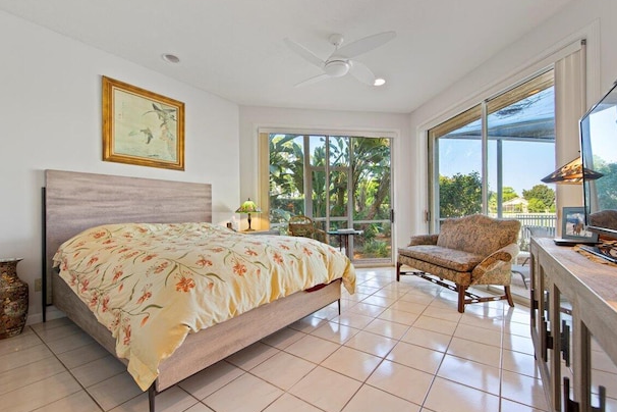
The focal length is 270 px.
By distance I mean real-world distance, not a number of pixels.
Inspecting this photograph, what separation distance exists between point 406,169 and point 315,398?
4.11 m

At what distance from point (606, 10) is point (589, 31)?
0.45 ft

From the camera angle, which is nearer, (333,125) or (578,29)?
(578,29)

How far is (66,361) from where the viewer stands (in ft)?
5.88

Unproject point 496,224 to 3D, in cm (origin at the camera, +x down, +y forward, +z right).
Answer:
(21, 291, 204)

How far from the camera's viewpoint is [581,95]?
7.12 ft

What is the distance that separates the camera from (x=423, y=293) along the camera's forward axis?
3168mm

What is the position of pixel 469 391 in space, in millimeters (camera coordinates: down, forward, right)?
(1010, 1445, 881)

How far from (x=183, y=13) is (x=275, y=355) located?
9.35 feet

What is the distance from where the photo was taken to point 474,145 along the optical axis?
3571mm

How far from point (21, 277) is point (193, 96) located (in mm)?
2704

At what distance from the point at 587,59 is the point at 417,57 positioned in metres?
1.42

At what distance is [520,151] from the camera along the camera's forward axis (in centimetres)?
291

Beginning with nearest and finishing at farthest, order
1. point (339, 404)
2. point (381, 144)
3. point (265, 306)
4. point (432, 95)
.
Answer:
point (339, 404) → point (265, 306) → point (432, 95) → point (381, 144)

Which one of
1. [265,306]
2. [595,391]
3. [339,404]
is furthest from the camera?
[265,306]

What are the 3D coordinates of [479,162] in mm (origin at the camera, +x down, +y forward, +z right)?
(-555, 3472, 2204)

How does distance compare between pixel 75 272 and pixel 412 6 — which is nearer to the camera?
pixel 75 272

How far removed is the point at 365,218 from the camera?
4.81 meters

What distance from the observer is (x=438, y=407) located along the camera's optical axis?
4.36ft

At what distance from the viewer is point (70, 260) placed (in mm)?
2041

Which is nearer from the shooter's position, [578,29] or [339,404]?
[339,404]

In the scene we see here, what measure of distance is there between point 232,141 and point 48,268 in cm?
262

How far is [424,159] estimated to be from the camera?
14.9 ft
